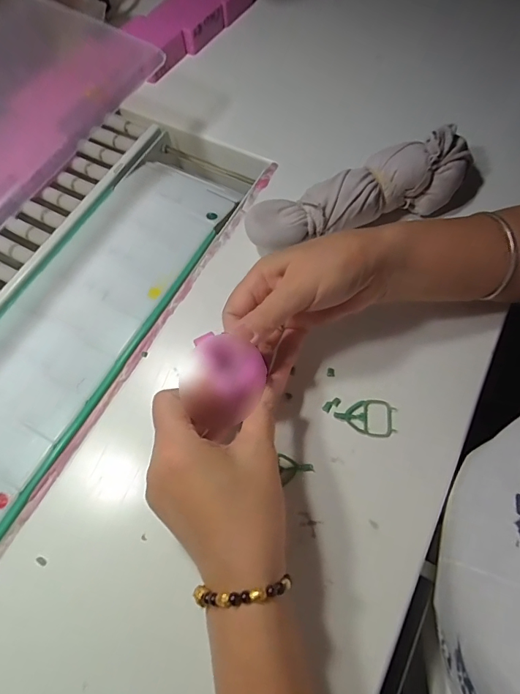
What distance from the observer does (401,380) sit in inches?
13.24

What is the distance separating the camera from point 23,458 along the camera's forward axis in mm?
318

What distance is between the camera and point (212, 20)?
49.7 cm

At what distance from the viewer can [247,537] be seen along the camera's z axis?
225mm

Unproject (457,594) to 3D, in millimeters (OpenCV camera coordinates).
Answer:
(119, 148, 262)

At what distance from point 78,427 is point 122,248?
0.159 meters

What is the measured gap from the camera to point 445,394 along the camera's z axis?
1.078 feet

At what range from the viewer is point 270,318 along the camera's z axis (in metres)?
0.275

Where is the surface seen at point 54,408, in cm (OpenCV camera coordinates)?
(-16.0, 4.6, 33.2)

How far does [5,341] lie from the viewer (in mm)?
352

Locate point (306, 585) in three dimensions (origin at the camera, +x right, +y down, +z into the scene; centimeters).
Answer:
(3.0, 15.6, 28.6)

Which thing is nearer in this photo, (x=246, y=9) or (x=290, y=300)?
(x=290, y=300)

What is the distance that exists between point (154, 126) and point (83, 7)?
0.543 feet

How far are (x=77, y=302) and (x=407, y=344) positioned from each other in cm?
28.2

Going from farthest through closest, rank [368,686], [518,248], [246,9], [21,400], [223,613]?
[246,9], [21,400], [518,248], [368,686], [223,613]

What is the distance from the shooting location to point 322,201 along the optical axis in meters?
0.349

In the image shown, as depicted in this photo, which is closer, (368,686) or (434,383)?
(368,686)

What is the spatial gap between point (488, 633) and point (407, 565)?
66 millimetres

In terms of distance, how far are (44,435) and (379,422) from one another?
0.837 feet

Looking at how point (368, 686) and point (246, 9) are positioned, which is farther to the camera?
point (246, 9)

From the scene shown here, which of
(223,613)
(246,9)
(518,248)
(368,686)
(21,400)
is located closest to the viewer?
(223,613)

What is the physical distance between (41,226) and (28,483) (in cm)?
24.4

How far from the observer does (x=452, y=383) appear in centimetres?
33.2
